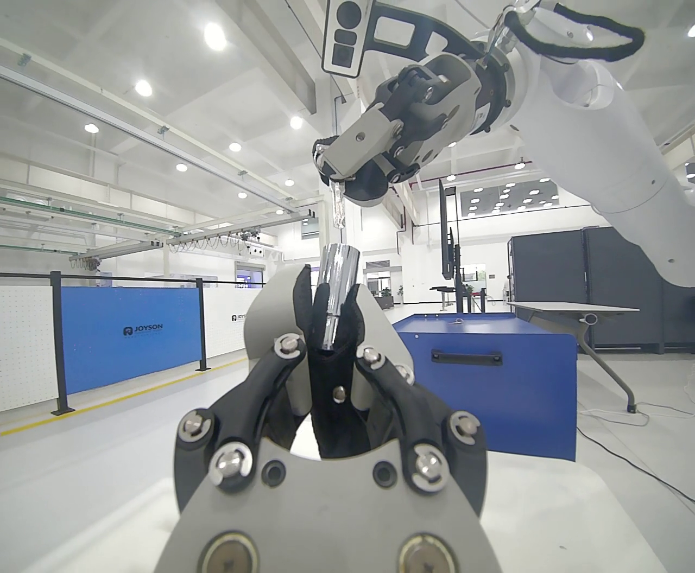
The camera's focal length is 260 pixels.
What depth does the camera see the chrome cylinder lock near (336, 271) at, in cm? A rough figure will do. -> 12 centimetres
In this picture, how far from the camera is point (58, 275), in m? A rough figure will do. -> 2.23 metres
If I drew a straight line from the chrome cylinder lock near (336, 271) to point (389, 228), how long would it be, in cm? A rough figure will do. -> 836 centimetres
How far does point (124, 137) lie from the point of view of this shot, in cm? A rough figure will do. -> 399 centimetres
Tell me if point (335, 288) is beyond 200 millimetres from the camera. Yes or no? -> no
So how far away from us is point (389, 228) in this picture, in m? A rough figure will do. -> 8.05 metres
